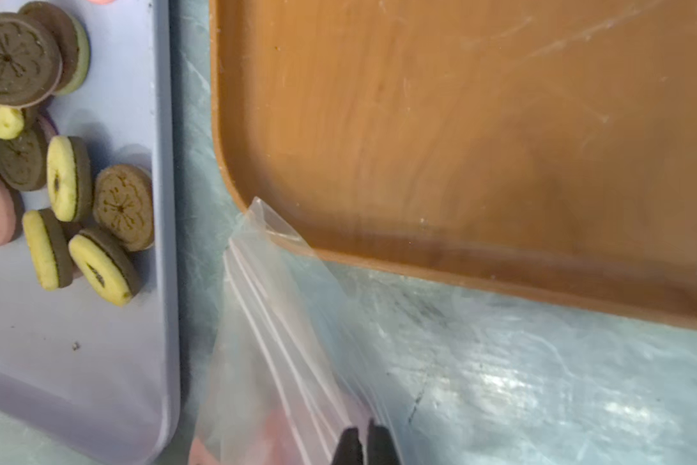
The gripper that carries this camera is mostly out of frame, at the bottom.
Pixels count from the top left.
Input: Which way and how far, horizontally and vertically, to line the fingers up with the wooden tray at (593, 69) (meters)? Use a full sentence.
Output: Aligning the claw with the wooden tray in the end effector's frame takes 0.056 meters right and 0.068 meters up.
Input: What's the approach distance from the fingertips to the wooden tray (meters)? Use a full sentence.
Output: The along-axis distance from the fingertips to the wooden tray works out to 0.048 meters.
